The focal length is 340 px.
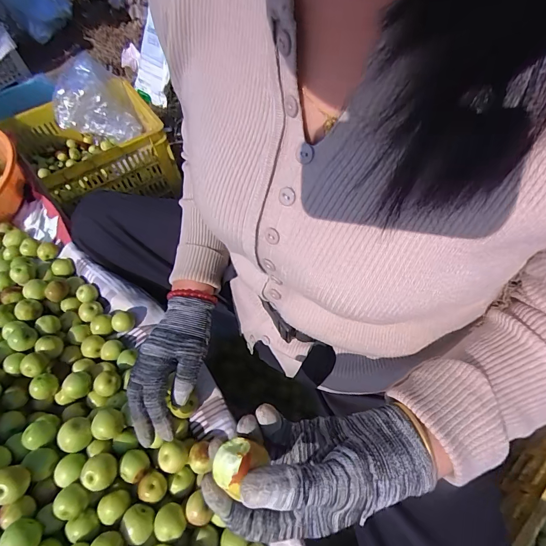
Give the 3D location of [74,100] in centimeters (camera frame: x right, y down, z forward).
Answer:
(-62.9, -54.5, 107.5)

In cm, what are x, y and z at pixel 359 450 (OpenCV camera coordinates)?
(5.4, 11.1, 21.3)

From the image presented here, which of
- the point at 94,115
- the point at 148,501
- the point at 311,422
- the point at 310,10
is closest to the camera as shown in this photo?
the point at 310,10

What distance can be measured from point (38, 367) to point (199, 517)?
0.294m

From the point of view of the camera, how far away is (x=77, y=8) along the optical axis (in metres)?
2.107

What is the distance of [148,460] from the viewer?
39.8 cm

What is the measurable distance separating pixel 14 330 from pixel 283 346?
0.396 metres

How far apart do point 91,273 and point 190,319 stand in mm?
285

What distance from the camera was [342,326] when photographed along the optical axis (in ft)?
0.956

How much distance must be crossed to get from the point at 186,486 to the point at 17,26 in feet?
8.314

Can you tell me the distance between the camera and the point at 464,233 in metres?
0.159

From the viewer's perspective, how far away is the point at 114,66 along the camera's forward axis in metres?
1.819

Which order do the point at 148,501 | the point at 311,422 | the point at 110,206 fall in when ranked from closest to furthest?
the point at 311,422 → the point at 148,501 → the point at 110,206

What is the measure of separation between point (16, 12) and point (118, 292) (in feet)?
7.057

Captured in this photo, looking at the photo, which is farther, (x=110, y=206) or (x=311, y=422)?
(x=110, y=206)

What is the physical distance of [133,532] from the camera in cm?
35.1

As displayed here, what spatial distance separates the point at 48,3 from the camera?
202.9 cm

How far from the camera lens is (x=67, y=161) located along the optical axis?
1.126 metres

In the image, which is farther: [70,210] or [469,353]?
[70,210]

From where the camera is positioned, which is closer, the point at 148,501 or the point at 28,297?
the point at 148,501

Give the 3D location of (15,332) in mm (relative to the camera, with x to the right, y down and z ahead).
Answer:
(-363, 84, 479)

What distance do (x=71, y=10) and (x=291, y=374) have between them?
2764 millimetres

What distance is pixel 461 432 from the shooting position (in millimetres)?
226
